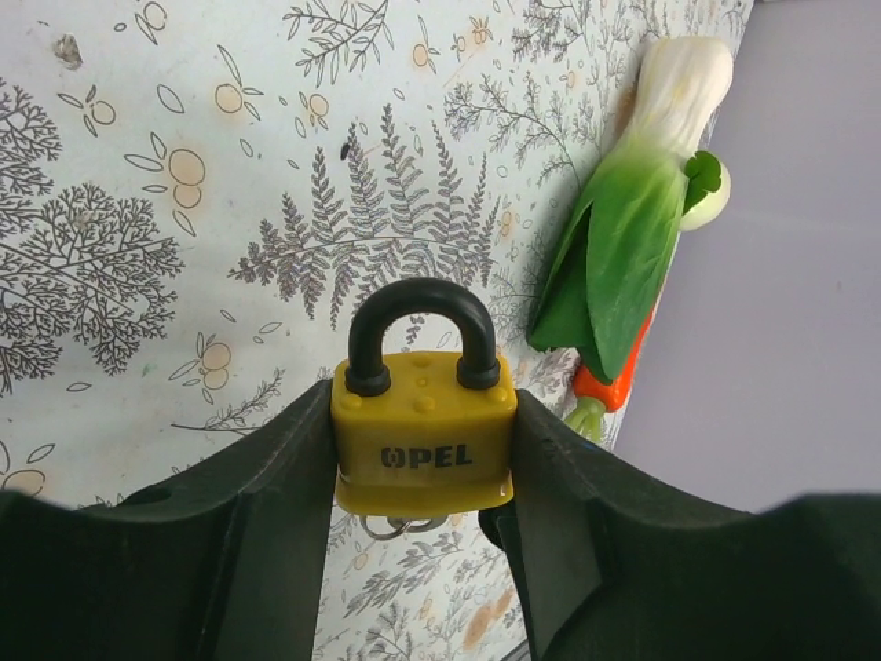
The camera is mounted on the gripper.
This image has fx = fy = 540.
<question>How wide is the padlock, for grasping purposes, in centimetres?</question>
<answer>approx. 4.3 centimeters</answer>
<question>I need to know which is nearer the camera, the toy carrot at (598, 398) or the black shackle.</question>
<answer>the black shackle</answer>
